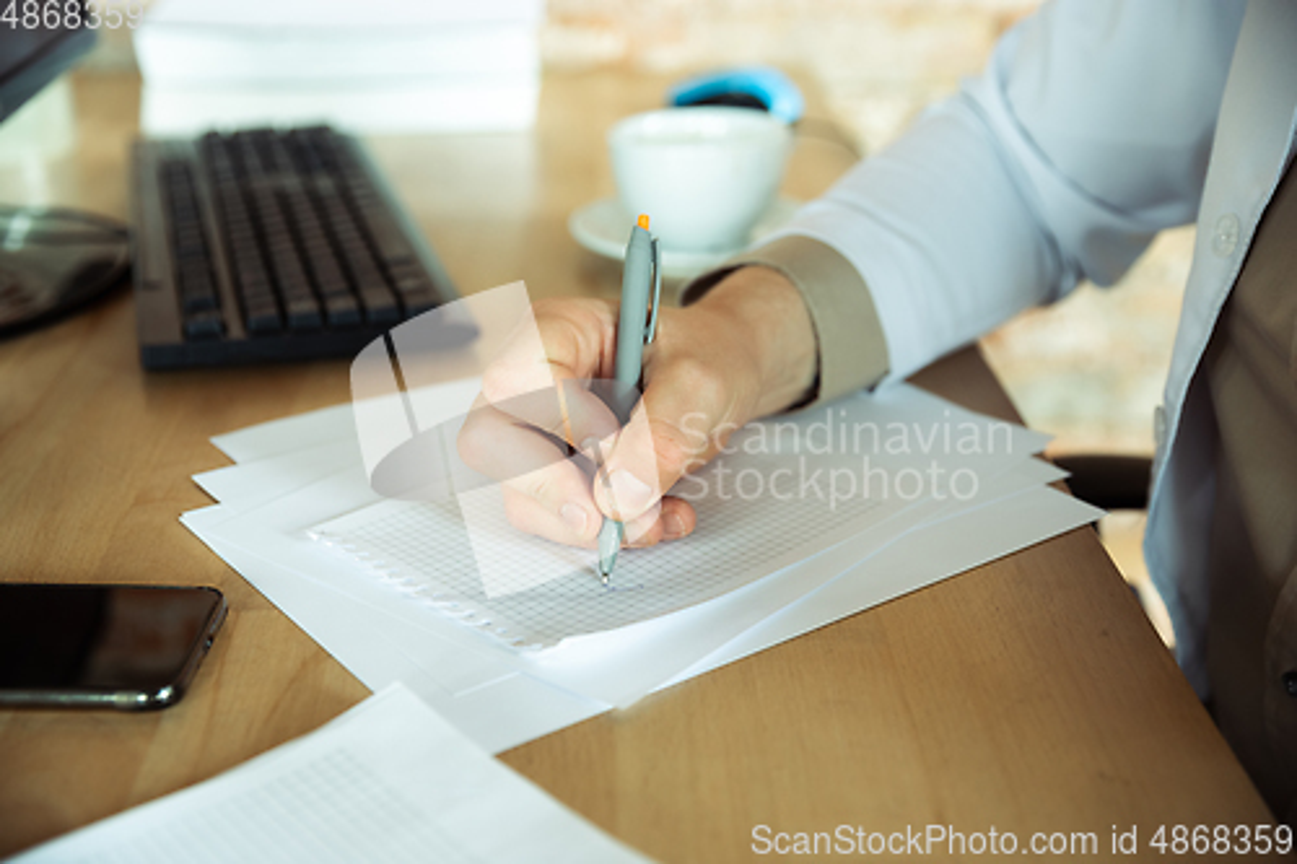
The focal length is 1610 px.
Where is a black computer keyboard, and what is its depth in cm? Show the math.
Location: (273, 250)
Edges: (136, 237), (444, 273)
Size in the image = √((444 - 136)² + (273 - 237)²) = 310 px
Real size ≈ 16.1 cm
Distance = focal length × real size / size in the image = 1610 × 16.1 / 310 = 83.6 cm
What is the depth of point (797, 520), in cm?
64.9
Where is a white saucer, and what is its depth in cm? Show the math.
Location: (675, 263)
Edges: (571, 234), (792, 216)
Size in the image = √((792 - 571)² + (234 - 216)²) = 222 px
Real size ≈ 12.5 cm
Distance = focal length × real size / size in the image = 1610 × 12.5 / 222 = 90.7 cm
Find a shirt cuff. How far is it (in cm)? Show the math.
Location: (823, 304)
Edges: (748, 250), (885, 369)
Size in the image = √((885 - 748)² + (369 - 250)²) = 181 px
Real size ≈ 8.5 cm
Distance = focal length × real size / size in the image = 1610 × 8.5 / 181 = 75.6 cm
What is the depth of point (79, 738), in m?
0.53
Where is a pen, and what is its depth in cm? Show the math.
Location: (631, 356)
Edges: (605, 585), (647, 216)
Size in the image = √((647 - 605)² + (585 - 216)²) = 371 px
Real size ≈ 14.2 cm
Distance = focal length × real size / size in the image = 1610 × 14.2 / 371 = 61.6 cm
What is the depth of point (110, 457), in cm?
68.5
